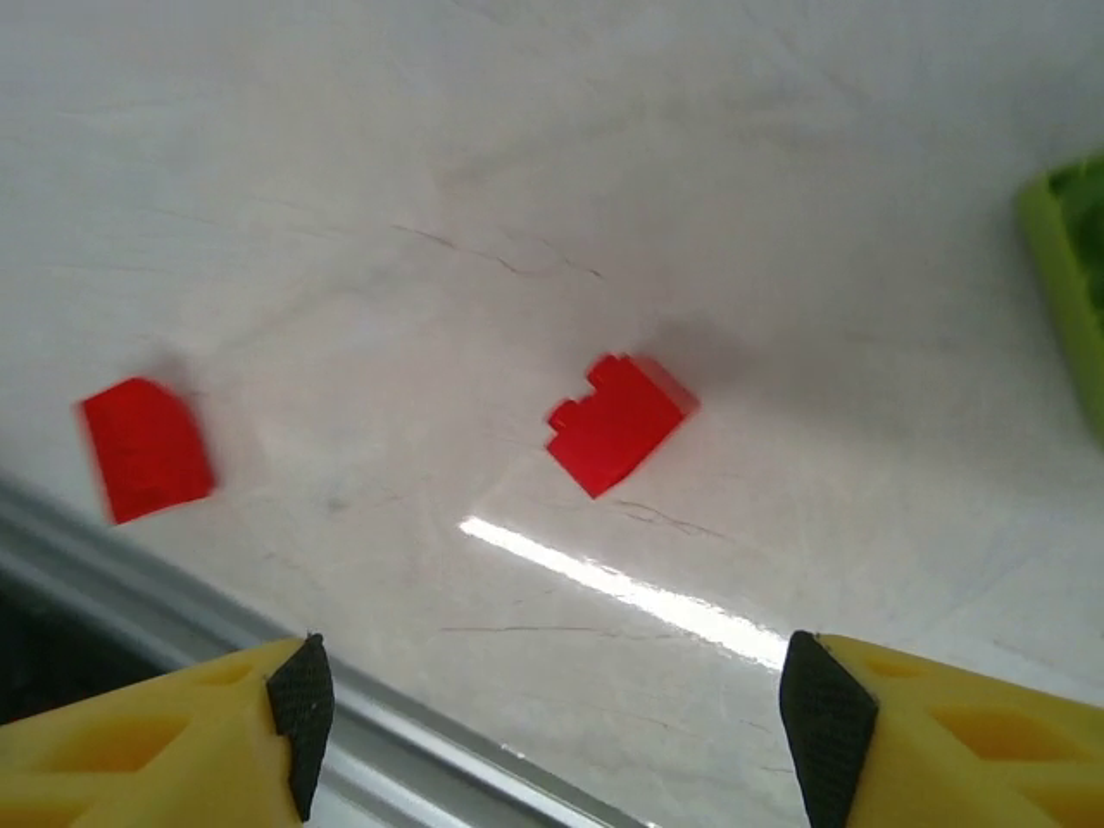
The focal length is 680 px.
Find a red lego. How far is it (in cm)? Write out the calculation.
Pixel: (618, 420)
Endpoints: (589, 394), (650, 455)
Span in the image = sqrt((650 - 589)^2 + (455 - 394)^2) = 86 px
True span ≈ 2.1 cm
Depth = focal length * true span / span in the image = 680 * 2.1 / 86 = 16.6 cm
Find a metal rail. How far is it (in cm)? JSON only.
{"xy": [373, 721], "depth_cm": 24.0}
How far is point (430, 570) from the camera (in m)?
0.225
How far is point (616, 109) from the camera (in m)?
0.190
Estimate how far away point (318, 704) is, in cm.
8.9
